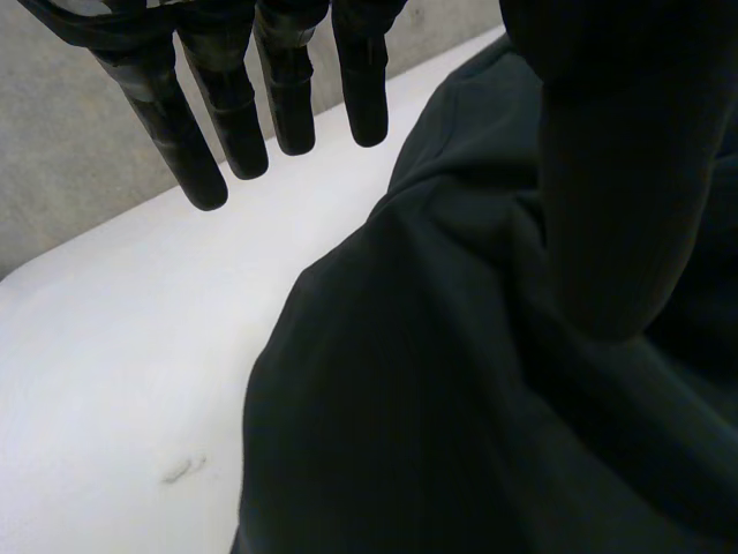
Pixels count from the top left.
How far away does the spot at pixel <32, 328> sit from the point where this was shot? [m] Somewhere near 0.477 metres.
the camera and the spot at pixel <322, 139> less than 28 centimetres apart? nope
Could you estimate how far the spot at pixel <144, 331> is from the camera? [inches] It's 15.1 inches away.
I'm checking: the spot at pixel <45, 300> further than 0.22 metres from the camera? yep
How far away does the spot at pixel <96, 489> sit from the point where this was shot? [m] Approximately 0.260 metres.
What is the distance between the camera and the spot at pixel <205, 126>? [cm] About 69.3 centimetres from the camera.
